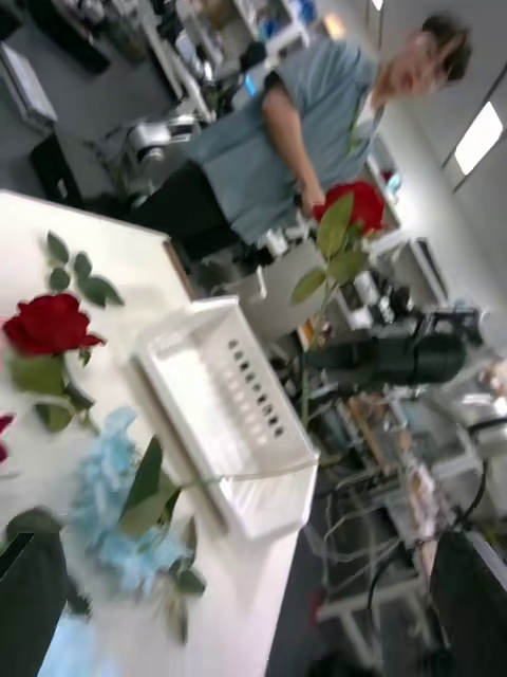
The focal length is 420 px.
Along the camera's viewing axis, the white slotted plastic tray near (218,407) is 31in out.
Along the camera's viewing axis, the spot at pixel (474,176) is 184in out.
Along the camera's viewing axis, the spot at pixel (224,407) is 32in out.
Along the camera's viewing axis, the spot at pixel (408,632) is 111in out.
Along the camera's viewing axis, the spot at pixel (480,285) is 192in out.
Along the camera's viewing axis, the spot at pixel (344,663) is 84in out.
